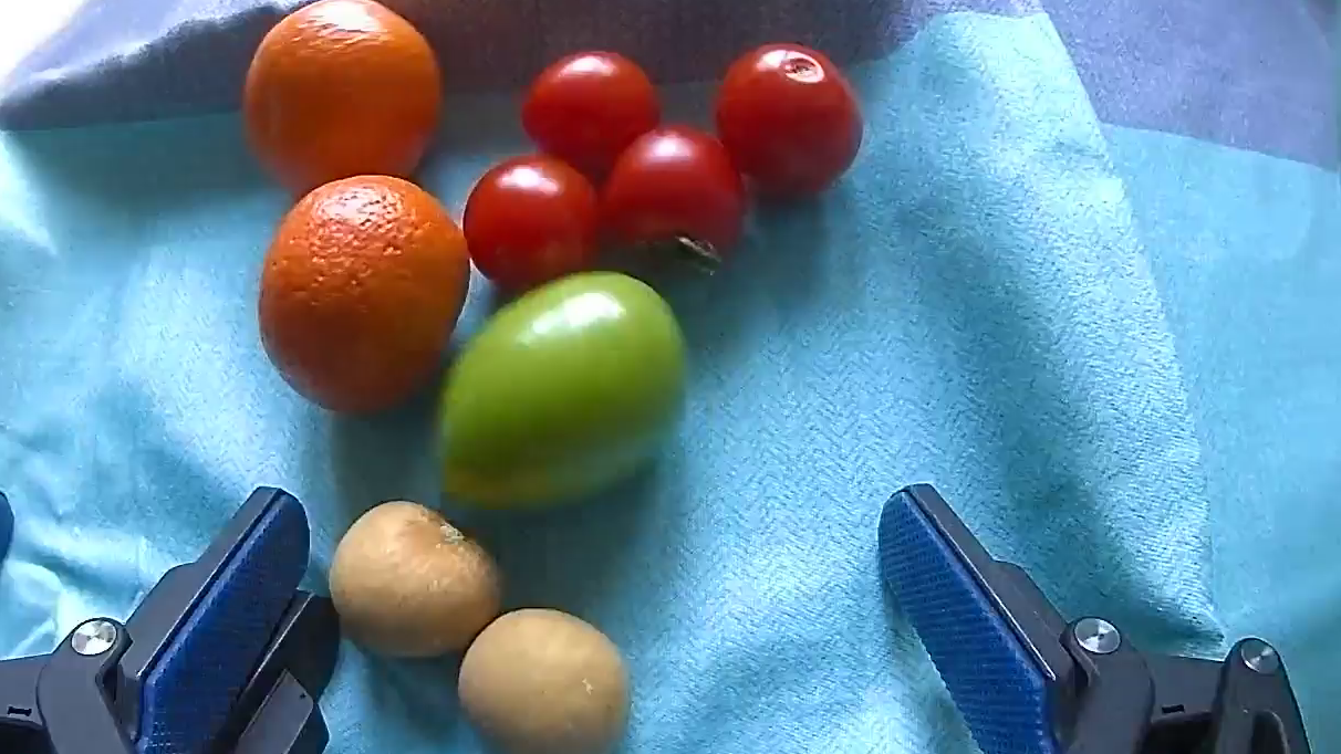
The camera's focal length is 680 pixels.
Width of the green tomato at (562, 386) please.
~4 centimeters
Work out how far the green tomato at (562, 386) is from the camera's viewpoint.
~10 centimeters
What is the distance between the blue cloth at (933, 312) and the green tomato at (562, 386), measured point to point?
~7 centimeters
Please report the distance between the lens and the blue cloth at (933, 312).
~12 centimeters
